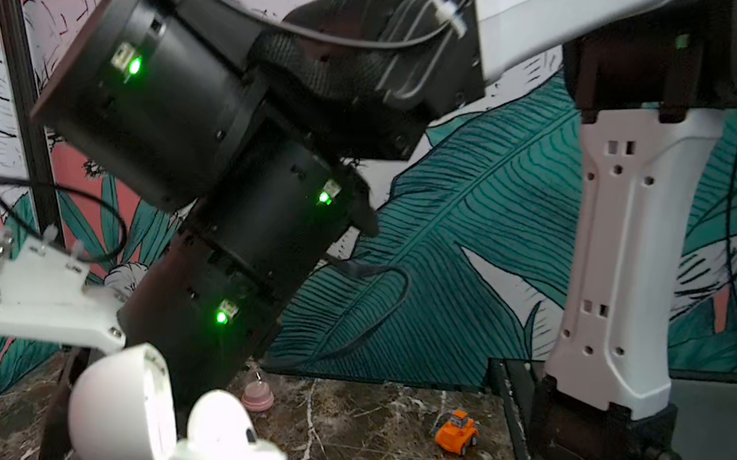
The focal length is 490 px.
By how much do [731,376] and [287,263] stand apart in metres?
0.748

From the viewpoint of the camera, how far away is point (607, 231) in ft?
1.287

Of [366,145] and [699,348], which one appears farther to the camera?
[699,348]

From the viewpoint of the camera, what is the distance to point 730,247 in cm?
73.3

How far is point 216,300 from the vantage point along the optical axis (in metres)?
0.180

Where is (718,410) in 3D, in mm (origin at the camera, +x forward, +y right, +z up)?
(692, 373, -193)

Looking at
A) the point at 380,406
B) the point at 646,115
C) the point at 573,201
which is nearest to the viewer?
the point at 646,115

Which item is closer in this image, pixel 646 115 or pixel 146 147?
pixel 146 147

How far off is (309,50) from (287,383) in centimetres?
59.5

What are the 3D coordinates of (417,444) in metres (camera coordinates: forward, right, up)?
(0.600, 0.049, -0.230)

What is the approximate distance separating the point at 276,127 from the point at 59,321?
10.8 cm

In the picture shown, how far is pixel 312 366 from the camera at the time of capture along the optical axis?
2.669ft

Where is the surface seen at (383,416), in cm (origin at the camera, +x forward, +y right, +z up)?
(64.3, 1.2, -21.8)

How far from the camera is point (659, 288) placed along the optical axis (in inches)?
15.49

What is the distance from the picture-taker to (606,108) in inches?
15.20

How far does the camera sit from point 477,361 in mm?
785

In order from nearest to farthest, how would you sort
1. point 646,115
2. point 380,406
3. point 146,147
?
1. point 146,147
2. point 646,115
3. point 380,406

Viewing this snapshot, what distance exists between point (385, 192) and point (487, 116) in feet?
0.501

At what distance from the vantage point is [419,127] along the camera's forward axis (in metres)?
0.200

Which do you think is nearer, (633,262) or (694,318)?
(633,262)

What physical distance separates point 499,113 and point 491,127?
1.7cm

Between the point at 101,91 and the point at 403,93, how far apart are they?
103 mm

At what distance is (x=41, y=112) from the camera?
135mm
